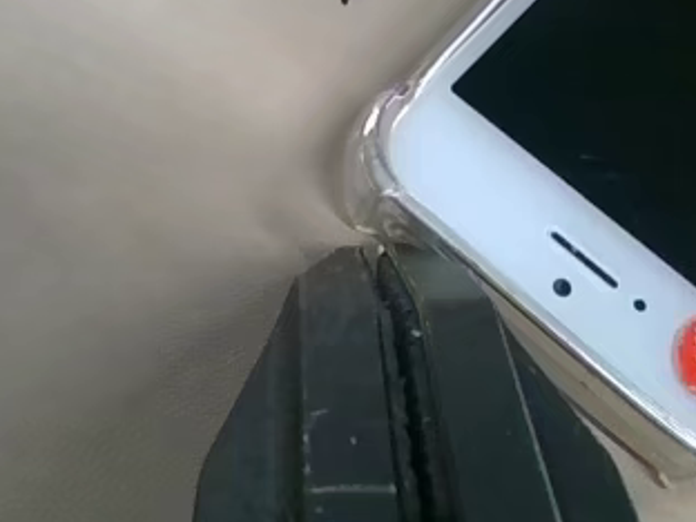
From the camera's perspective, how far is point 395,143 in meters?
0.102

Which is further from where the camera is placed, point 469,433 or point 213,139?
point 213,139

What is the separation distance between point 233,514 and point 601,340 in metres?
0.054

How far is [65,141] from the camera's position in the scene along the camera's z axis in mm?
104

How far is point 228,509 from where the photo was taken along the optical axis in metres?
0.061

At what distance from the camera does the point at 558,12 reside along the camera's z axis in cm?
11.2

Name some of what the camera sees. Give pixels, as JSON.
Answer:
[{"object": "clear plastic phone case", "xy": [373, 161]}]

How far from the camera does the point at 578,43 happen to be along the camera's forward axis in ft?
0.366

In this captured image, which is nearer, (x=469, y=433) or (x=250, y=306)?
(x=469, y=433)

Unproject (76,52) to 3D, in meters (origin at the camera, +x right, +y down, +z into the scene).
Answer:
(-0.034, -0.026, 0.108)

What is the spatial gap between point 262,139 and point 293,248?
15mm

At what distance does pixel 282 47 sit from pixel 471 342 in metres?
0.057

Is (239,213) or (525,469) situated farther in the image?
(239,213)

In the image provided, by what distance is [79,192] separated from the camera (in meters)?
0.102

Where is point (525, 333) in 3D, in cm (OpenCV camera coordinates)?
(2.0, 0.8, 10.1)

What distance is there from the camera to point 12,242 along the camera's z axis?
0.099 meters

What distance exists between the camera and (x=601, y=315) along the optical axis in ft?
0.332

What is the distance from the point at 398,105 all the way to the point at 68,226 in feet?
0.135
